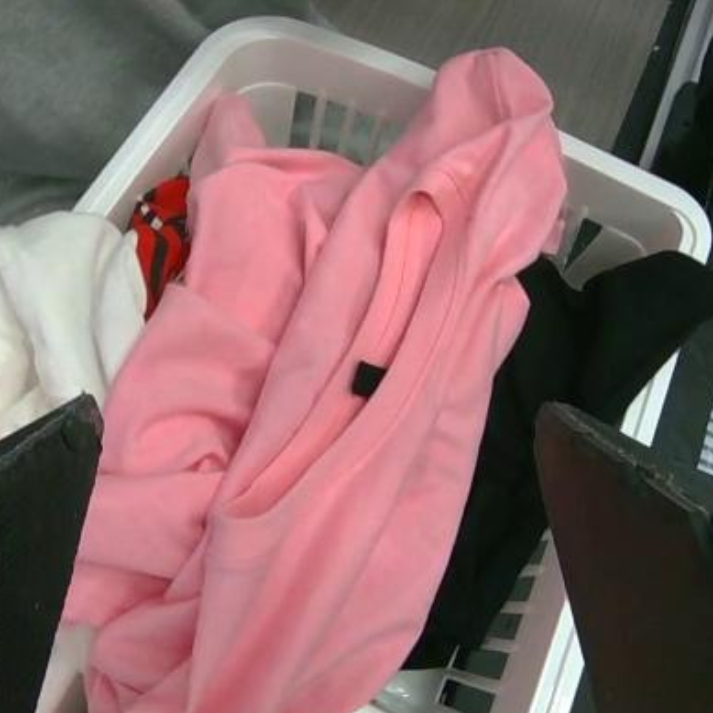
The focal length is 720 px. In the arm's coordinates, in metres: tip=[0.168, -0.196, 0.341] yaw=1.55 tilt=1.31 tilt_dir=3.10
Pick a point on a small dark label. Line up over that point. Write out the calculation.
Small dark label: at (371, 376)
Going straight down, the gripper lands at: (302, 534)
Error right in the image ≈ 0.030 m
Error up in the image ≈ 0.073 m
Image right, in the arm's axes = (cos(yaw), sin(yaw)) = (cos(1.55), sin(1.55)) = (0.021, 1.000)
Image up, in the arm's axes = (-sin(yaw), cos(yaw)) = (-1.000, 0.021)
Move = error right × image right + error up × image up = 0.030 × (0.021, 1.000) + 0.073 × (-1.000, 0.021) = (-0.072, 0.032) m
Target = tip + move = (0.168, -0.196) + (-0.072, 0.032) = (0.096, -0.164) m
Length of the move = √((-0.072)² + 0.032²) = 0.079 m
Lined up to begin with (within 0.02 m)? 0.079 ≥ 0.02, so no
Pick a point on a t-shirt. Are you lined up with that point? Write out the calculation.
T-shirt: at (305, 488)
Going straight down, the gripper lands at: (302, 534)
Error right in the image ≈ 0.000 m
Error up in the image ≈ 0.018 m
Image right, in the arm's axes = (cos(yaw), sin(yaw)) = (cos(1.55), sin(1.55)) = (0.021, 1.000)
Image up, in the arm's axes = (-sin(yaw), cos(yaw)) = (-1.000, 0.021)
Move = error right × image right + error up × image up = 0.000 × (0.021, 1.000) + 0.018 × (-1.000, 0.021) = (-0.018, 0.000) m
Target = tip + move = (0.168, -0.196) + (-0.018, 0.000) = (0.150, -0.196) m
Length of the move = √((-0.018)² + 0.000²) = 0.018 m
Lined up (within 0.02 m)? 0.018 < 0.02, so yes
